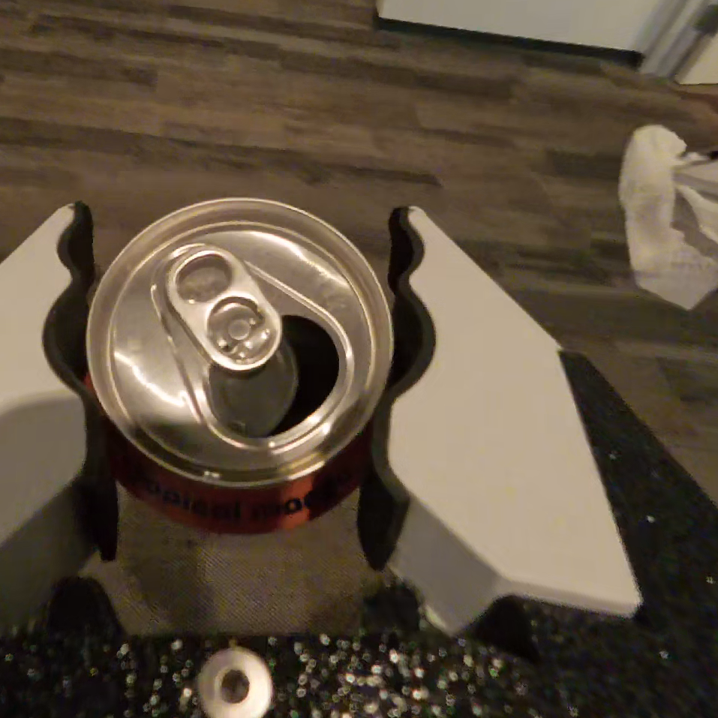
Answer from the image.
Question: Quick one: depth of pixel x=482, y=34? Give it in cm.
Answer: around 283.8 cm

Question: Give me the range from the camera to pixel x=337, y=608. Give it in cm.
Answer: around 122.6 cm

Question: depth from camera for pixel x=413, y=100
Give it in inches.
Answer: around 94.2 in

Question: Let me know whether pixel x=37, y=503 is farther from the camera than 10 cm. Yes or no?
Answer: no

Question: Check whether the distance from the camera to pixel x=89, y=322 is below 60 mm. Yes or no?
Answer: no

